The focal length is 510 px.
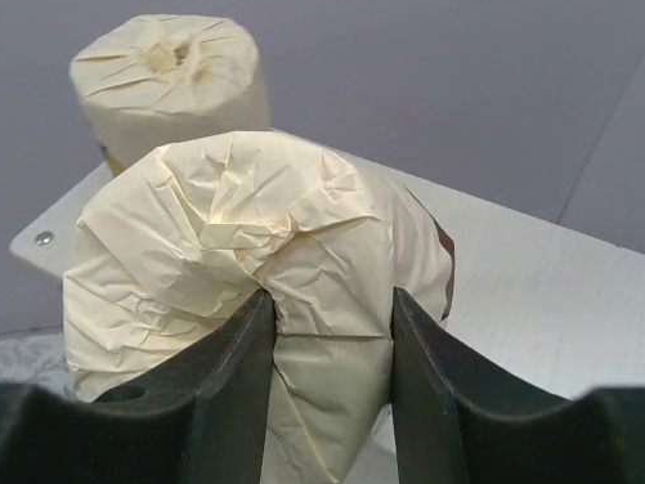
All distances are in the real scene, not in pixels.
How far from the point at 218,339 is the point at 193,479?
4.1cm

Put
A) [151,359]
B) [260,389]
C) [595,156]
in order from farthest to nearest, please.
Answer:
[595,156], [151,359], [260,389]

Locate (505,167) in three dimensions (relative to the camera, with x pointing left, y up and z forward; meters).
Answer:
(-0.226, 0.092, 0.617)

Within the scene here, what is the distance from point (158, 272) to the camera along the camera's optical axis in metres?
0.145

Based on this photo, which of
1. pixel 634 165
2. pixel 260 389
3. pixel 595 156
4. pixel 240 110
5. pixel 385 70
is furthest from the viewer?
pixel 595 156

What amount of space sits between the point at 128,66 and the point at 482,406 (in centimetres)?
29.3

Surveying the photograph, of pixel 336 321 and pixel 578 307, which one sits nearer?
pixel 336 321

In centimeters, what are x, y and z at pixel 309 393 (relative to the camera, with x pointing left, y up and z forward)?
(0.3, -4.0, 13.4)

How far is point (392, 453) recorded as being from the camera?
10.33 inches

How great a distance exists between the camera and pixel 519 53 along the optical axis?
49.5 centimetres

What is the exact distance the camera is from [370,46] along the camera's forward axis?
18.90 inches

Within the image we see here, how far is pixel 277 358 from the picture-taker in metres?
0.135

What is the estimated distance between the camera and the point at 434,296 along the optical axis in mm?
155

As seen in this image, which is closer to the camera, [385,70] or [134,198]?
[134,198]

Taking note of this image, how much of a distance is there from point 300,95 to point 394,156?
13.7cm

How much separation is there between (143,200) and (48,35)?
38.7 cm

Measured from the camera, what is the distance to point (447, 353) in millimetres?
94

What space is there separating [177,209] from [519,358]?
23.1 cm

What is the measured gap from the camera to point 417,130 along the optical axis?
561 mm

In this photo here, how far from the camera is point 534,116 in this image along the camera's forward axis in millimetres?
559

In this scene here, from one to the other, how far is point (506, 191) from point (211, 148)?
574mm

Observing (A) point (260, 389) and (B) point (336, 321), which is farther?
(B) point (336, 321)

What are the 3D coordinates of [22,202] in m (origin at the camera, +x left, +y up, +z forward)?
(0.333, 0.044, 0.566)
